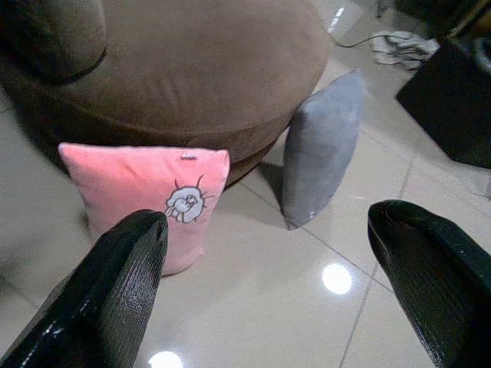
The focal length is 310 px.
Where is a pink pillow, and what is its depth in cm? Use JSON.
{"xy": [120, 180], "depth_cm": 48.8}
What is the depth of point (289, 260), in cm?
84.9
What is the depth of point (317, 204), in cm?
85.1
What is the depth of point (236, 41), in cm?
63.4
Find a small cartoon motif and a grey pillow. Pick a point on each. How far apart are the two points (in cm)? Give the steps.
Small cartoon motif: pixel (185, 203), depth ≈ 53.7 cm
Grey pillow: pixel (323, 134), depth ≈ 69.0 cm
Gap across the image ≈ 31.1 cm
Depth gap = 69.0 − 53.7 = 15.3 cm
Distance = √(gap across the image² + depth gap²) = √(31.1² + 15.3²) = 34.7 cm
